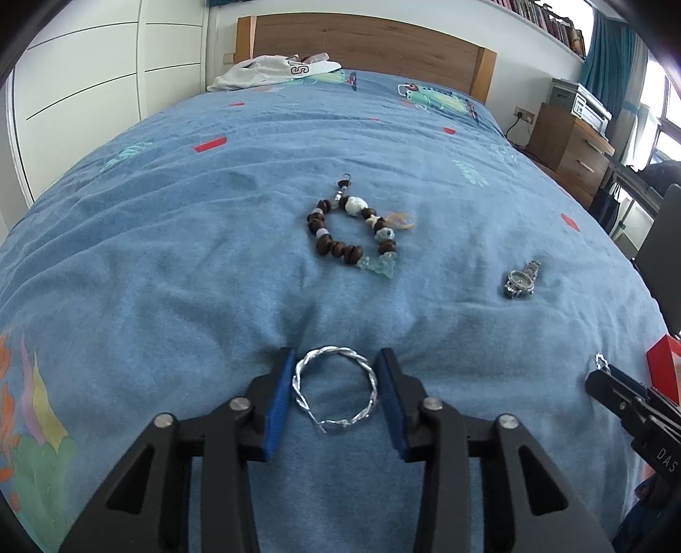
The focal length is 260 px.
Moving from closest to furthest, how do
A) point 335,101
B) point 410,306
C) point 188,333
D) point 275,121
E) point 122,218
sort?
point 188,333 < point 410,306 < point 122,218 < point 275,121 < point 335,101

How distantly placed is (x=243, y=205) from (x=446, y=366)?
0.166 meters

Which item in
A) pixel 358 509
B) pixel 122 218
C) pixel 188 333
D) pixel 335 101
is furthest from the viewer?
pixel 335 101

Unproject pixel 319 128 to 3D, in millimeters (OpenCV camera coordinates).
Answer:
(-25, -234, 336)

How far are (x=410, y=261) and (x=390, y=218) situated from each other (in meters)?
0.042

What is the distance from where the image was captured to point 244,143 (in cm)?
26.5

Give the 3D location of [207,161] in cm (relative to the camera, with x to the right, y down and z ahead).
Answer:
(-13.2, -12.7, 22.1)

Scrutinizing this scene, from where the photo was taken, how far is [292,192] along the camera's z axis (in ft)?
0.629

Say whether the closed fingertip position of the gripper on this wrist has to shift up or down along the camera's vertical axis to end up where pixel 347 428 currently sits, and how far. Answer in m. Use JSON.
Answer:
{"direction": "down", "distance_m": 0.021}

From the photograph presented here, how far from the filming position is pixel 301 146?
10.44 inches

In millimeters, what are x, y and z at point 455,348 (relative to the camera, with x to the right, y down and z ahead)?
(59, 31, 118)

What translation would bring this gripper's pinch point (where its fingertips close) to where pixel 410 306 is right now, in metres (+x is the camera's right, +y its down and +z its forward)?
(0.038, -0.024, 0.002)

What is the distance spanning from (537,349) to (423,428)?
106 millimetres

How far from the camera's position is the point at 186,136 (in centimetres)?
29.1

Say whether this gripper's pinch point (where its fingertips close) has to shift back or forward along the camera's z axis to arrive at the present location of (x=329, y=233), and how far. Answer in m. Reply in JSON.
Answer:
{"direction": "forward", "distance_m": 0.031}

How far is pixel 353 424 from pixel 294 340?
0.146 feet

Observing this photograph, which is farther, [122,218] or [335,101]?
[335,101]

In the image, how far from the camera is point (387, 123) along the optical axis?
1.368 ft

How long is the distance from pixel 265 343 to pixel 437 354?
0.080 meters

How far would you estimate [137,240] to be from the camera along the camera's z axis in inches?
5.54

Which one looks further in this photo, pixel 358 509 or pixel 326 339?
pixel 326 339

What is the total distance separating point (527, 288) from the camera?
154 millimetres

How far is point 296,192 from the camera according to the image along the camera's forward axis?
19.2 centimetres

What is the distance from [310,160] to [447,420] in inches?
9.53

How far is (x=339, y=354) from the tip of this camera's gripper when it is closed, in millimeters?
19

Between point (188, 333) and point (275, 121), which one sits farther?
point (275, 121)

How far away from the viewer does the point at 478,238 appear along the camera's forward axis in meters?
0.186
